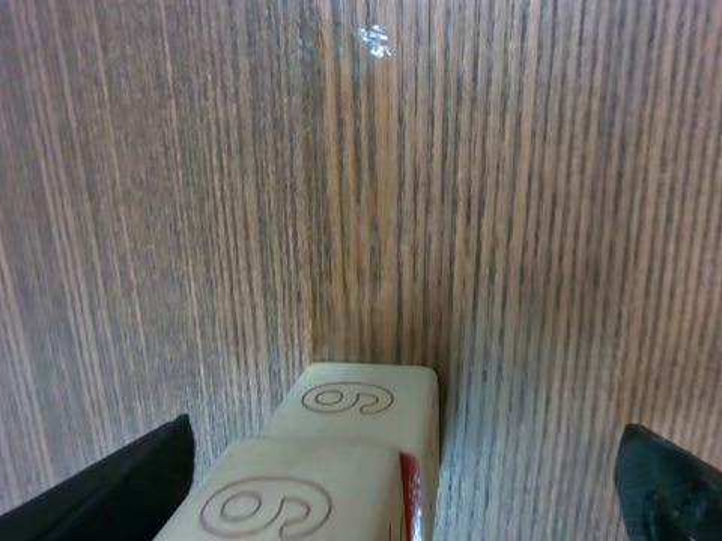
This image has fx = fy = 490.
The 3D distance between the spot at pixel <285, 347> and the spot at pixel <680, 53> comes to 0.10 meters.
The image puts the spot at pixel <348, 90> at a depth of 0.09 meters.
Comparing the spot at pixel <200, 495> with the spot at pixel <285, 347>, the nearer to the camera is the spot at pixel <200, 495>.
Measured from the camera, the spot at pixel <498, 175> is 0.09 meters away.
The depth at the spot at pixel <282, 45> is 0.09 meters.
